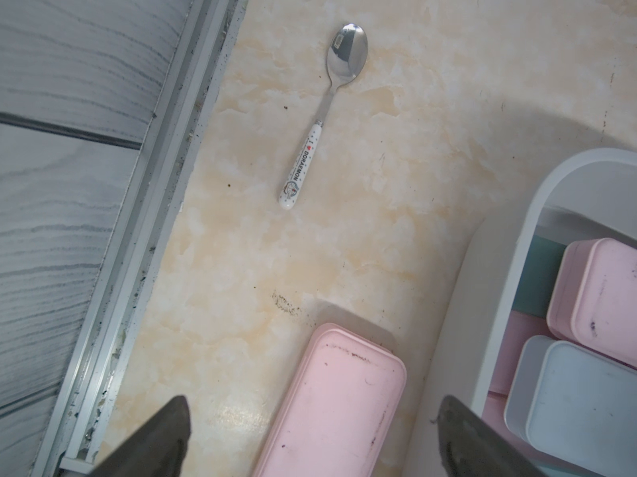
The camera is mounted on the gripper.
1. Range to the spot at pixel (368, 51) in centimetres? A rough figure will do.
28 centimetres
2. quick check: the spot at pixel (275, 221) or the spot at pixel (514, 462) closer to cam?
The spot at pixel (514, 462)
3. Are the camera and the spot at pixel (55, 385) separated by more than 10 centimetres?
Yes
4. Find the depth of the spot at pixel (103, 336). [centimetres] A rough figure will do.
24 centimetres
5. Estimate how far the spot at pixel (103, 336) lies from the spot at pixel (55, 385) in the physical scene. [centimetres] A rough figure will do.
7 centimetres
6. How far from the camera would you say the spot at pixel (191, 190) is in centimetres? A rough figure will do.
24 centimetres
